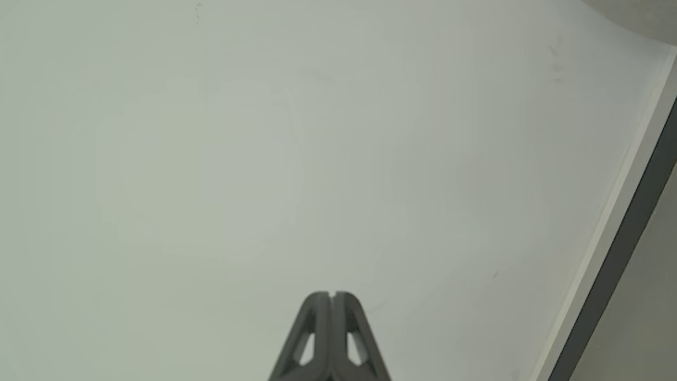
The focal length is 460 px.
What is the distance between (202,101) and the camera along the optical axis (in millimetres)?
550

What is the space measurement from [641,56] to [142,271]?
69.7 cm

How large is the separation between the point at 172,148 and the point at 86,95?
0.107 m

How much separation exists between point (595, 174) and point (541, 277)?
0.545 feet

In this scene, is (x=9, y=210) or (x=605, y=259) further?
(x=605, y=259)

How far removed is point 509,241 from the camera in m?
0.646

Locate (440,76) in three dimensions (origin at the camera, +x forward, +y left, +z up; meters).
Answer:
(0.559, -0.118, 0.131)

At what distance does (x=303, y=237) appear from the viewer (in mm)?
621

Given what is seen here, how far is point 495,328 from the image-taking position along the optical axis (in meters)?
0.705

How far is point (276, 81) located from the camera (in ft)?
1.798

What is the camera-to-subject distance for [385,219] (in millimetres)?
620

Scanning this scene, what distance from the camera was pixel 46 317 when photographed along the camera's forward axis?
25.11 inches

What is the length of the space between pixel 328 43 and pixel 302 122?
0.092m

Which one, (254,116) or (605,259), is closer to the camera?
(254,116)

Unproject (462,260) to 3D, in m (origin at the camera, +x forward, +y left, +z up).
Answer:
(0.652, -0.180, -0.100)

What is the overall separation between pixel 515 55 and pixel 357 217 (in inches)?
10.60

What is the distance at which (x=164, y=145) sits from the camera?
1.851 feet

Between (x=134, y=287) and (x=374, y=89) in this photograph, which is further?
(x=134, y=287)

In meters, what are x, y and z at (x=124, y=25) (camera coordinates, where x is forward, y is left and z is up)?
(0.516, 0.229, 0.174)

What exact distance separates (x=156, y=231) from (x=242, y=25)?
0.918ft

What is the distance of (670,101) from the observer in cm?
57.6
